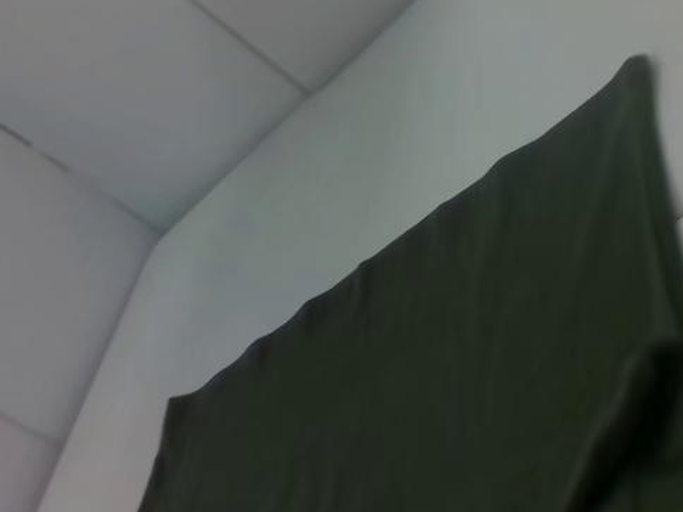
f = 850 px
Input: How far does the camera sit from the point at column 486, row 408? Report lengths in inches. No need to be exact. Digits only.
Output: 17
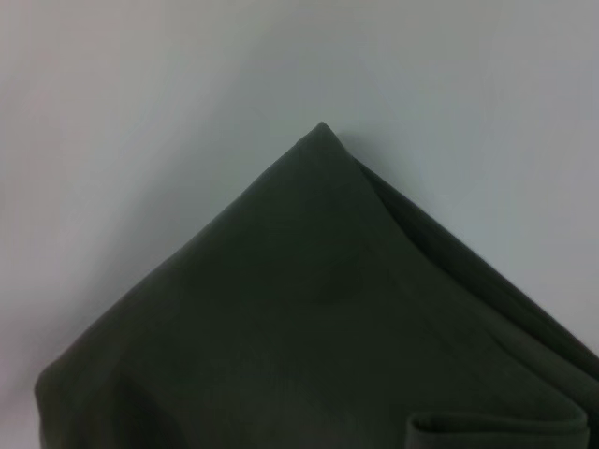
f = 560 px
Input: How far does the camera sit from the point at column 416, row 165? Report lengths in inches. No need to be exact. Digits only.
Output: 12
